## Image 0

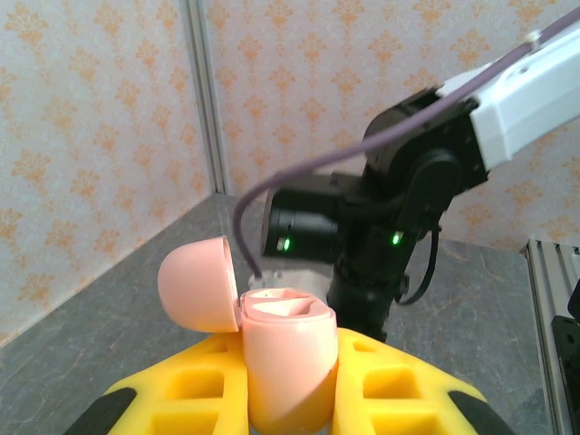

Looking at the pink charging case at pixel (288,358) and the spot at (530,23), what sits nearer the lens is the pink charging case at pixel (288,358).
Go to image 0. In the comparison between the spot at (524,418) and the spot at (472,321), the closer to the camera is the spot at (524,418).
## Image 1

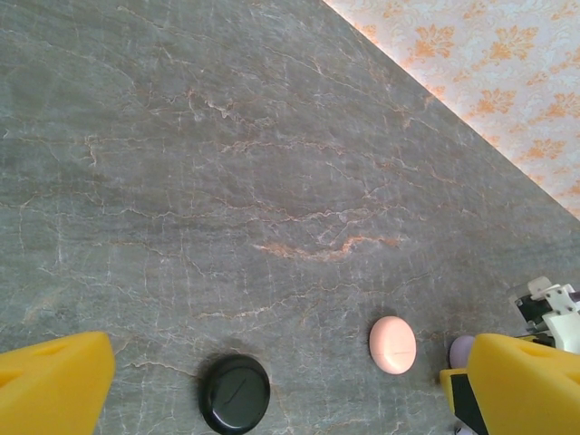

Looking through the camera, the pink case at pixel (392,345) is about 12.3 inches away.
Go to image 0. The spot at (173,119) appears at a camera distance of 31.2 inches.
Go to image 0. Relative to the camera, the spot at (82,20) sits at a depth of 22.5 inches.
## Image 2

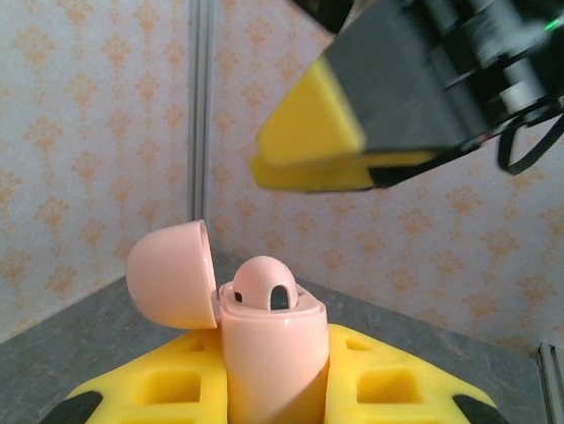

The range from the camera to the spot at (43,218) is 24.1 inches.
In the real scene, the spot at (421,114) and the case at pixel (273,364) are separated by 3.7 inches, point to point.
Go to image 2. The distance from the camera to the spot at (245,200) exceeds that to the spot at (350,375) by 32.2 inches.
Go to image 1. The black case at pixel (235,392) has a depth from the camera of 9.0 inches.
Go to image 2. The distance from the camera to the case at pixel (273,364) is 3.1 inches.
